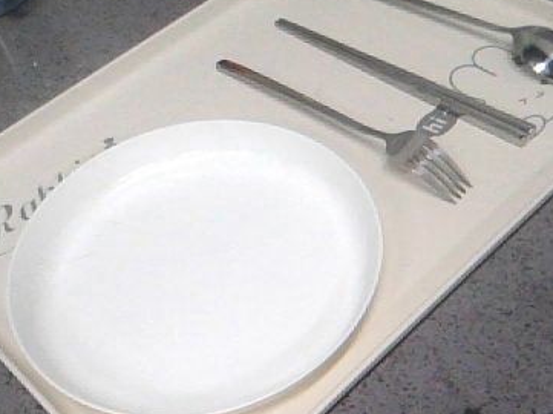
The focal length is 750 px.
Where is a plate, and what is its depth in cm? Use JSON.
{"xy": [195, 272], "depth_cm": 38.0}
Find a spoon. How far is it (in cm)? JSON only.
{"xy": [546, 52], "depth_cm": 44.3}
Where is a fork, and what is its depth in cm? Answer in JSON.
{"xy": [415, 154], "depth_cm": 39.8}
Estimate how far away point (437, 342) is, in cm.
34.8
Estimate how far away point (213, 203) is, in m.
0.406
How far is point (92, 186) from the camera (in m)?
0.407
